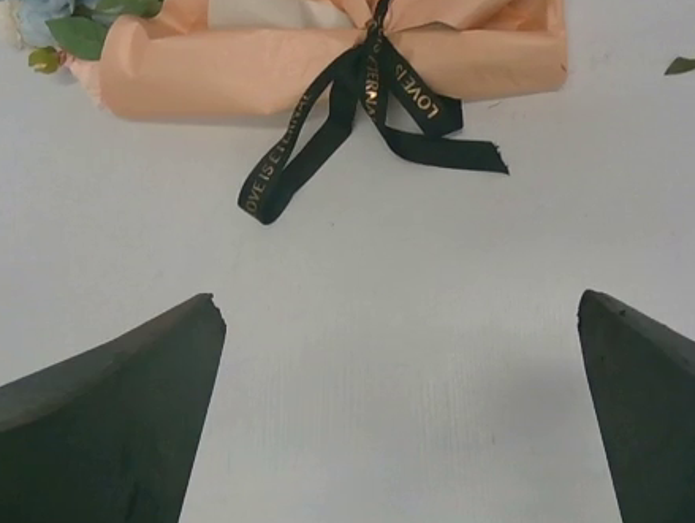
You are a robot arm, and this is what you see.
How much farther into the scene does pixel (x=34, y=184) lie than the paper near (x=293, y=18)?
A. 13cm B. 8cm C. 22cm

A. 13cm

Please compute the straight-line distance between the ribbon near (x=372, y=97) and the leaf scrap near (x=684, y=65).
A. 5cm B. 24cm C. 11cm D. 2cm

B. 24cm

What's the distance from my viewpoint to the leaf scrap near (x=684, y=65)?
A. 43cm B. 25cm C. 14cm D. 8cm

A. 43cm

Checking: how far is the ribbon near (x=372, y=97) from my camera right now?
A. 46cm B. 24cm

A. 46cm

